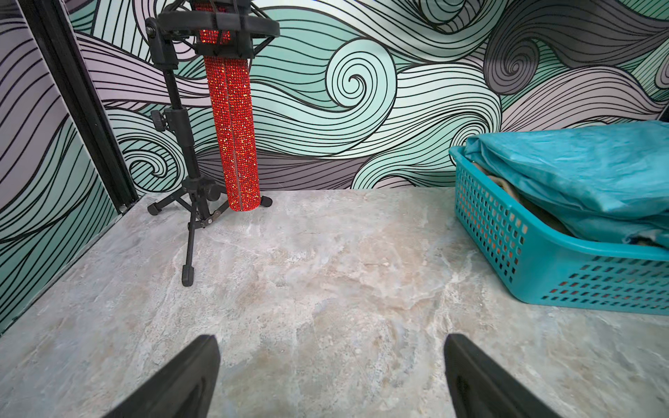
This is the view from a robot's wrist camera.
<question>Say the depth of the turquoise basket at pixel (x=507, y=238). Give it in cm.</question>
<answer>roughly 27.3 cm</answer>
<question>Along the viewing direction, how far away is the point at pixel (x=233, y=137)? Give it in cm.</question>
<answer>roughly 26.1 cm</answer>
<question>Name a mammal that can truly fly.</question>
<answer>A bat is a mammal that can truly fly.</answer>
<question>Please verify whether the lens is less than 20 cm from pixel (x=256, y=241). Reply YES or NO.</question>
<answer>NO</answer>
<question>If I drew a straight line from the turquoise basket at pixel (x=507, y=238) to the point at pixel (x=233, y=137), how long would it be? Give it in cm.</question>
<answer>roughly 33.3 cm</answer>
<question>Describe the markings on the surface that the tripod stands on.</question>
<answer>It has a mottled, marble-like look in beige and grey.</answer>
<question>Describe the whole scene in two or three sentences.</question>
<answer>A black tripod stands beside a tall, sparkly red column on a stone-look surface, and a turquoise plastic basket holding fabric sits on the right. Behind them is a backdrop covered in swirling wave shapes in green, white and purple-grey. Two dark gripper fingers reach in from the bottom edge.</answer>
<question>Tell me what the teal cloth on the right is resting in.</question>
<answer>The teal cloth is resting in a plastic basket.</answer>
